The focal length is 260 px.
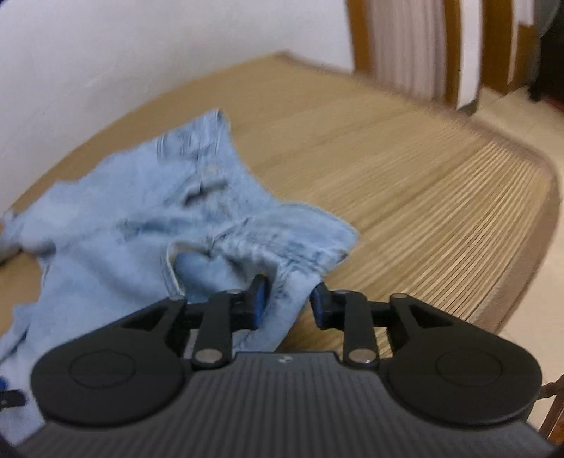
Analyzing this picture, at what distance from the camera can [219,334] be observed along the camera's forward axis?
72mm

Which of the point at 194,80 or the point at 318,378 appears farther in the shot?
the point at 194,80

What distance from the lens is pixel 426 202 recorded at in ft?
0.73

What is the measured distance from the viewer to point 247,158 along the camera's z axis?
0.31 meters

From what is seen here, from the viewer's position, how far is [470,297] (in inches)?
6.22

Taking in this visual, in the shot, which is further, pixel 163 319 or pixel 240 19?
pixel 240 19

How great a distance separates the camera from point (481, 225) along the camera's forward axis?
0.19 m

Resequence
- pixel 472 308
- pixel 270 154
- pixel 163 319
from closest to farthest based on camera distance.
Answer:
pixel 163 319, pixel 472 308, pixel 270 154

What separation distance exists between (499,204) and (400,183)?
0.383 ft

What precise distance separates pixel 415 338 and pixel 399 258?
0.14m

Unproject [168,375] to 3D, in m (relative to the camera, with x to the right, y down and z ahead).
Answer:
(-0.025, 0.031, 0.048)

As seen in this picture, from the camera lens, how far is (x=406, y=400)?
4.1 centimetres

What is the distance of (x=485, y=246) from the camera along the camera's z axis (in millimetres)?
180

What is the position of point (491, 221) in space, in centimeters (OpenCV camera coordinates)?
(20.1, -1.3, 19.4)

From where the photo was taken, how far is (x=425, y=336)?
6.1 cm

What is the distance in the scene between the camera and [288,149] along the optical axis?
310mm

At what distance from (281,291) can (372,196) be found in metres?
0.15

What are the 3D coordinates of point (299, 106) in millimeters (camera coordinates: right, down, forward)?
(26, -205, 386)

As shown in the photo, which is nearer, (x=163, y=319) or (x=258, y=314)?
(x=163, y=319)

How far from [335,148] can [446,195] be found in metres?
0.14

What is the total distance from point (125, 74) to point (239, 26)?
34.4 centimetres

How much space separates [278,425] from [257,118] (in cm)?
40.8

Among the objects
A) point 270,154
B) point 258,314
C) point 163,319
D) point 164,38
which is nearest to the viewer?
point 163,319
